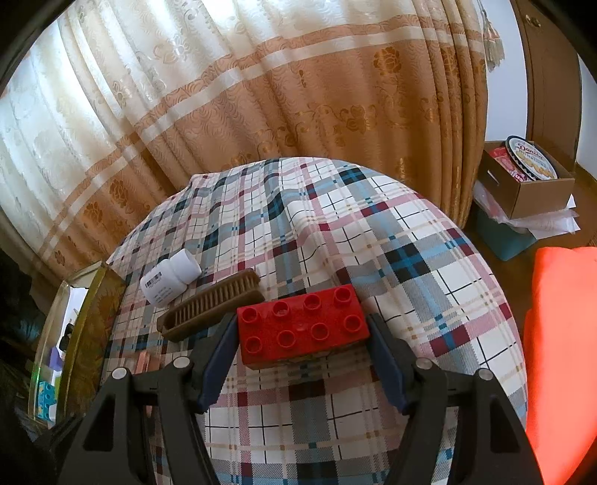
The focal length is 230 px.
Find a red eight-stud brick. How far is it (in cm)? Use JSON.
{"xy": [302, 327], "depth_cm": 10.4}
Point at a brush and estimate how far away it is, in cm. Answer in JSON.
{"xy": [213, 304], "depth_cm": 15.8}
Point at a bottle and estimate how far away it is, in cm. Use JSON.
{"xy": [170, 276], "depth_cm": 17.5}
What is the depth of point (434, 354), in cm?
9.0
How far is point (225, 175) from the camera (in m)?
0.31
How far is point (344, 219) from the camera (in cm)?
16.9
